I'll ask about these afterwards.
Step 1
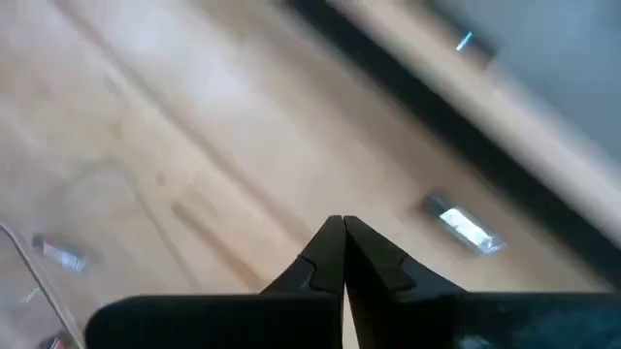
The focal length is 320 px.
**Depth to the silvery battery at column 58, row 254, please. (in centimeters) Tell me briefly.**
Somewhere near 22.4 cm.

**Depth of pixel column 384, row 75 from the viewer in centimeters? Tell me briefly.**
Its depth is about 17.0 cm.

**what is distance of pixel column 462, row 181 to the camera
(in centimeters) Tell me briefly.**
Its depth is about 16.7 cm.

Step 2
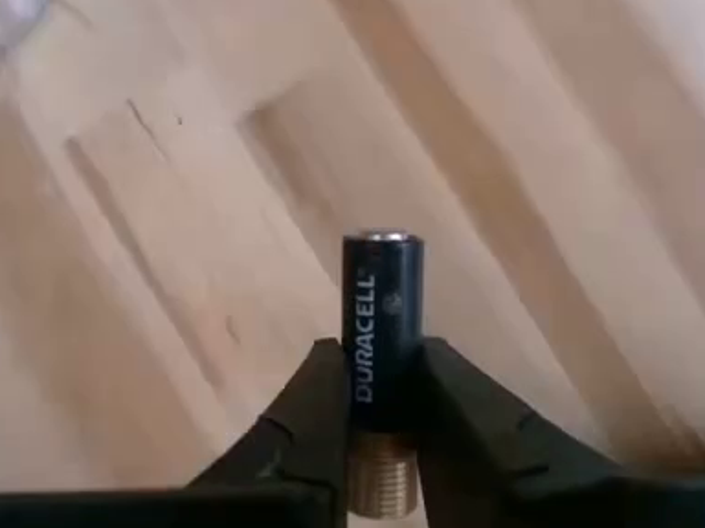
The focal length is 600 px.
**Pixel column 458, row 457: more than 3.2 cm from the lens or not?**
yes

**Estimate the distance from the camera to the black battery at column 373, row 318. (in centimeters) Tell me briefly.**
Looks like 9.2 cm.

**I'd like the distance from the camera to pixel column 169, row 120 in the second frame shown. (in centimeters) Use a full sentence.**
The camera is 16.4 cm from pixel column 169, row 120 in the second frame shown.

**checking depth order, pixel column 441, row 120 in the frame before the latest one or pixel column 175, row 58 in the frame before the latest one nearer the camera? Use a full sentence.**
Pixel column 441, row 120 in the frame before the latest one sits closer.

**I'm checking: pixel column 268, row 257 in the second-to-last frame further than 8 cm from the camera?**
yes

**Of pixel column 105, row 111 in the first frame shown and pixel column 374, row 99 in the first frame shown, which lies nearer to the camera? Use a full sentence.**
Pixel column 374, row 99 in the first frame shown is closest.

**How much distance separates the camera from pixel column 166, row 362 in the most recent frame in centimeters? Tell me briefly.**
Roughly 16.8 cm from the viewpoint.

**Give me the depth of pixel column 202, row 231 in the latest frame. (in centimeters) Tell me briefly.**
Approximately 16.6 cm.

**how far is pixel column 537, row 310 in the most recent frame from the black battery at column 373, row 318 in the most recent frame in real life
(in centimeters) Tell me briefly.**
About 9.3 cm.

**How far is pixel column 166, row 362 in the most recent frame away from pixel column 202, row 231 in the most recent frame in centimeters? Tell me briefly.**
It's about 3.9 cm.

